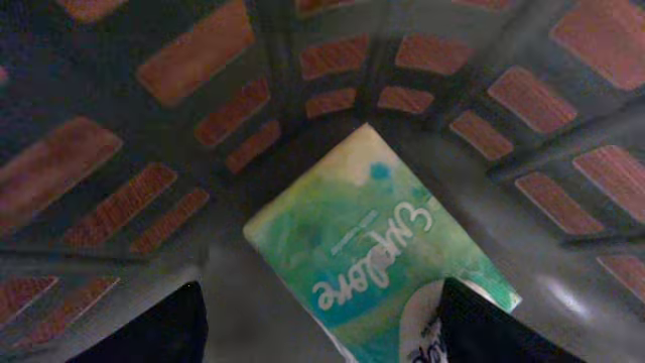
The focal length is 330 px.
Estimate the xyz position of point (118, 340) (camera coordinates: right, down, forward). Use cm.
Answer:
(-3.9, 3.0, 6.2)

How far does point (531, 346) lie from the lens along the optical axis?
2.42 inches

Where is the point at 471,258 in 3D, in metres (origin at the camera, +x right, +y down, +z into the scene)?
(0.040, 0.021, 0.088)

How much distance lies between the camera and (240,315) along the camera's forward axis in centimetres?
11.3

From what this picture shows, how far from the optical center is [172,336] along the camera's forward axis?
0.250 ft

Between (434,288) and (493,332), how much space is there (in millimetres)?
19

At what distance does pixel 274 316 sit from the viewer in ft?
0.375

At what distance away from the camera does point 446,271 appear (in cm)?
8.7

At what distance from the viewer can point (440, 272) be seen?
0.086 metres

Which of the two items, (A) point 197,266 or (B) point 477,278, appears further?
(A) point 197,266

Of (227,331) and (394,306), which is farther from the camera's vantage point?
(227,331)

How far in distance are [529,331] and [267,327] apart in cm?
8.0

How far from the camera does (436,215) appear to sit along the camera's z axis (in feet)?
0.293

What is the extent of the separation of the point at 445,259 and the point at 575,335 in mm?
71

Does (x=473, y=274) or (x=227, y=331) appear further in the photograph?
(x=227, y=331)

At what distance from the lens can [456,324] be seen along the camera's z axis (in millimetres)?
81

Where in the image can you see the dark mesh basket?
(151, 182)
